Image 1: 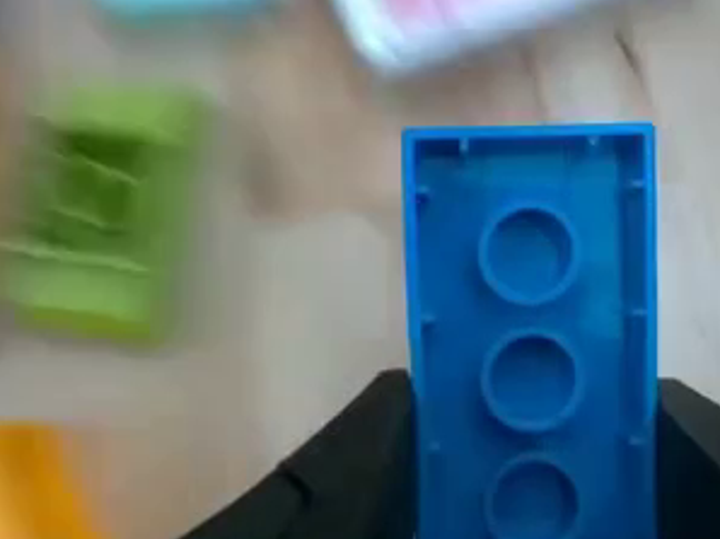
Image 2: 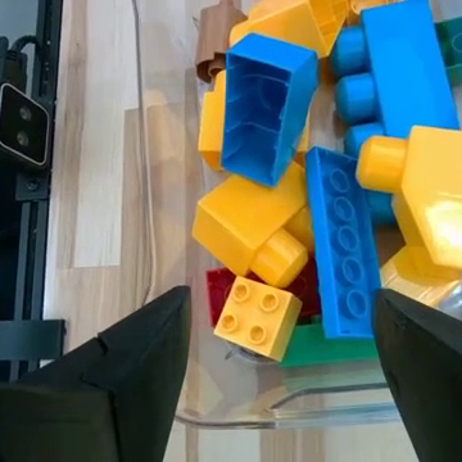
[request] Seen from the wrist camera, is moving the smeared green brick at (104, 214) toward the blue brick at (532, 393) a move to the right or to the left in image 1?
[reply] Right
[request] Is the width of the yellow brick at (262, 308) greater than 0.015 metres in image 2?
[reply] Yes
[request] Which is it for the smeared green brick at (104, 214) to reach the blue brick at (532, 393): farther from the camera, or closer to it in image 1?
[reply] Closer
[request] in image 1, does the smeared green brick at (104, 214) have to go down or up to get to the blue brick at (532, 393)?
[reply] Down
